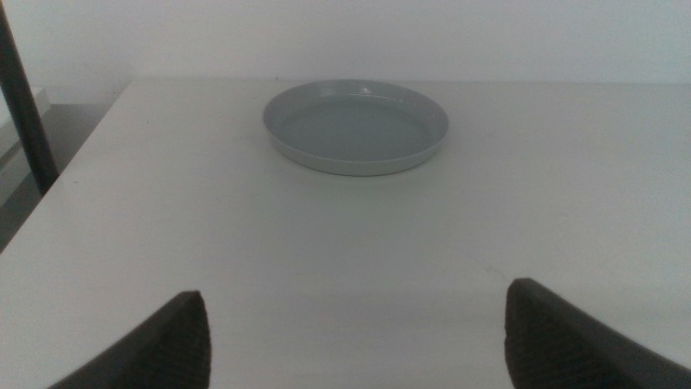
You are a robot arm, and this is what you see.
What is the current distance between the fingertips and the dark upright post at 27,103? 38.3 cm.
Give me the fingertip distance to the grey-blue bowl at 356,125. 42.0 cm.
